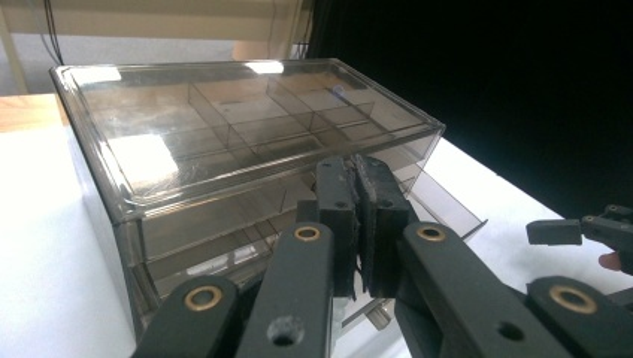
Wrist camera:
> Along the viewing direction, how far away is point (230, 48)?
Around 193.7 centimeters
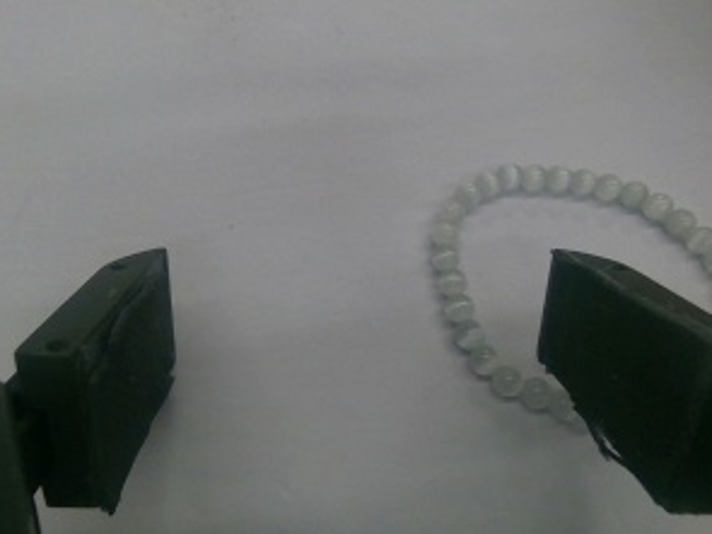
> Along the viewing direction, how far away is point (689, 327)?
Around 6.8 centimeters
